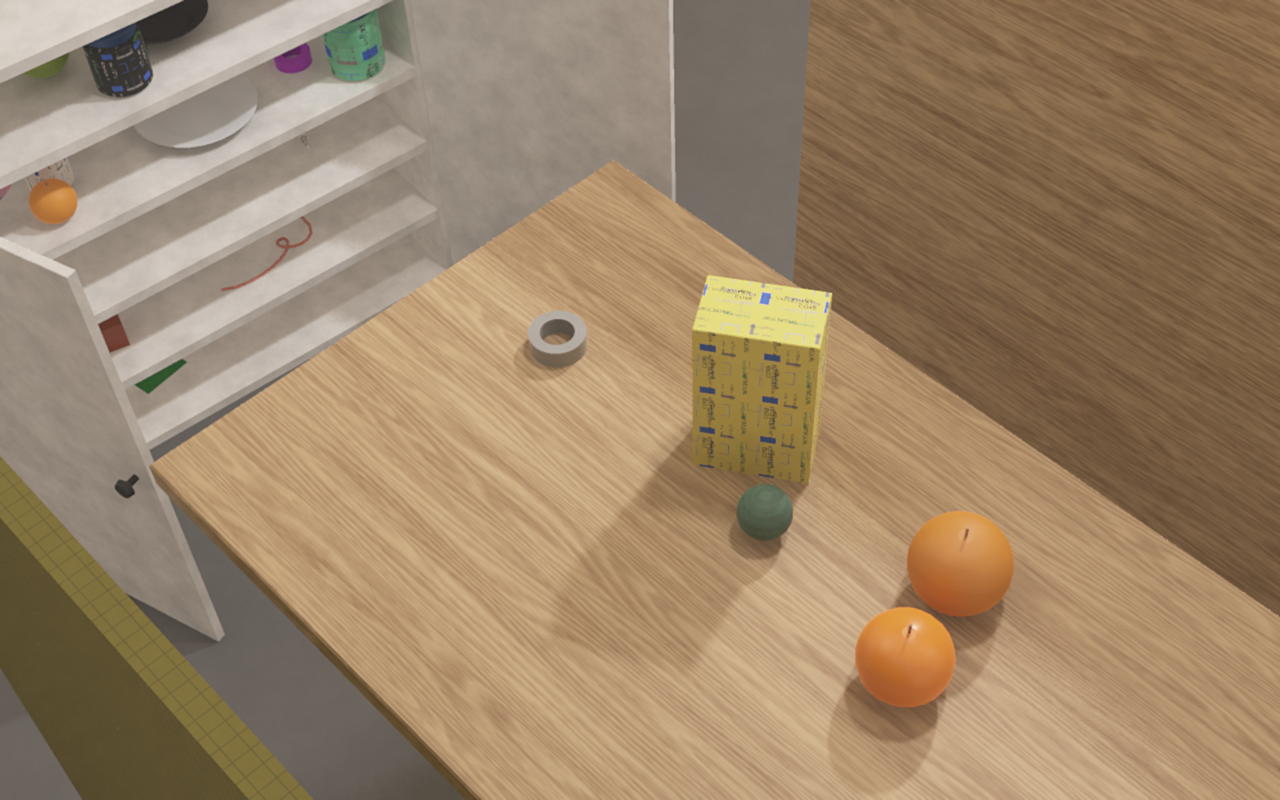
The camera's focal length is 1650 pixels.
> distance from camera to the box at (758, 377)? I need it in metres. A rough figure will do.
1.3
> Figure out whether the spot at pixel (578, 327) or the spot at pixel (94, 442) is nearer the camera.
spot at pixel (578, 327)
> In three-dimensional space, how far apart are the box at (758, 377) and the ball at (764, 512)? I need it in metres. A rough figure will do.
0.1
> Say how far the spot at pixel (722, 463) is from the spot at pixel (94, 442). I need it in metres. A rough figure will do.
1.1
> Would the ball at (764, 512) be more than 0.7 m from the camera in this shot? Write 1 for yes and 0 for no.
1
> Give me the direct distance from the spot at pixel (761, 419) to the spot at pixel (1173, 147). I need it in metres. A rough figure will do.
0.5
